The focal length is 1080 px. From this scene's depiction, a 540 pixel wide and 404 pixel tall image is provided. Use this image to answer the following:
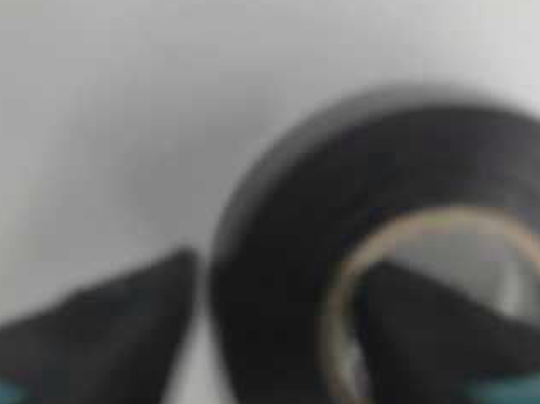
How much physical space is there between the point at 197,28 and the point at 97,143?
0.025 metres

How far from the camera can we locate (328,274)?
0.143 metres

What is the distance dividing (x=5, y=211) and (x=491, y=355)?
3.89 inches

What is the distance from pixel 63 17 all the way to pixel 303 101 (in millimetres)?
41

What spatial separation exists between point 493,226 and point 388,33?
4.8 centimetres

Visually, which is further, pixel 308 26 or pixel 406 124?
pixel 308 26

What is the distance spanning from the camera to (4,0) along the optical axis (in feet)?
0.575

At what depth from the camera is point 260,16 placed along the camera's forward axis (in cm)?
17.6

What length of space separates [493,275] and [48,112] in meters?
0.078

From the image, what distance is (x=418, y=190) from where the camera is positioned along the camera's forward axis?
139 mm

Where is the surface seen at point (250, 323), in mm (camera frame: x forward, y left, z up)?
(145, 3, -16)

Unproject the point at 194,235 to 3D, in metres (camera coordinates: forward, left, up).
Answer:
(0.183, 0.013, -0.006)

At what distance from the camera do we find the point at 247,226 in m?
0.144

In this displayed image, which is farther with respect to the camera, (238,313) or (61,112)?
(61,112)

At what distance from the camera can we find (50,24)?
176 millimetres

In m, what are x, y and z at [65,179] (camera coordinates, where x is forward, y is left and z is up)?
(0.181, 0.034, 0.004)

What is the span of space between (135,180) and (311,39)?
0.038 m

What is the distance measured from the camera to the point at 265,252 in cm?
14.3

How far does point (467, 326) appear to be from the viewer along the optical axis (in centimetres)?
12.0

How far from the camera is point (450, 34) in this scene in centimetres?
17.7
